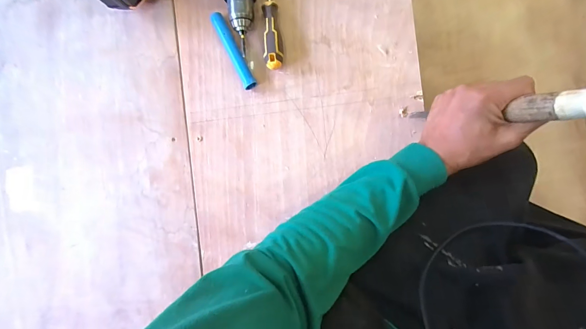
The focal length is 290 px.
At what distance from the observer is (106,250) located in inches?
20.37

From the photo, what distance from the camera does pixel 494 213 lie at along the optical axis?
1.293 feet

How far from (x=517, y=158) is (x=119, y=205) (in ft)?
2.050

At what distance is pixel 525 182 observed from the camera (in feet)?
1.364

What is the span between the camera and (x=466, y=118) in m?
0.324

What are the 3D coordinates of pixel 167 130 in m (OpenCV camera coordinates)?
(-0.217, -0.059, 0.508)

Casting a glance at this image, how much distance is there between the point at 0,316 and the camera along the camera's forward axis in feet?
1.725

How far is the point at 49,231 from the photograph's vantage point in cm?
52.2

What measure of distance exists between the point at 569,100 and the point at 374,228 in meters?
0.213

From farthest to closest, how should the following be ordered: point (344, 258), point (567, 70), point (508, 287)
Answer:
point (567, 70)
point (508, 287)
point (344, 258)

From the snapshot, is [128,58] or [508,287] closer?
[508,287]

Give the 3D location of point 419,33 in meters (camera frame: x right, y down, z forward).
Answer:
(0.408, -0.423, 0.951)

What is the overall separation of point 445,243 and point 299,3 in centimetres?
42.4

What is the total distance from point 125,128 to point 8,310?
1.282 feet

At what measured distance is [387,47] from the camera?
1.562 feet

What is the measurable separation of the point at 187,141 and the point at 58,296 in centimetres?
36.4

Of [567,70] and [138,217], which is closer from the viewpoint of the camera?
[138,217]

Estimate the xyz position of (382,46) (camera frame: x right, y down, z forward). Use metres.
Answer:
(0.144, -0.190, 0.477)

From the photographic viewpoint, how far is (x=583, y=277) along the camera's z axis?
41.1 centimetres

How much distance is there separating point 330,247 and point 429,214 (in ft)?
0.483

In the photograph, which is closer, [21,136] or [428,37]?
[21,136]

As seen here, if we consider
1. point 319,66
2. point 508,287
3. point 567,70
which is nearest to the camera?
point 508,287

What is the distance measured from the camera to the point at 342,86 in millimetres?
482
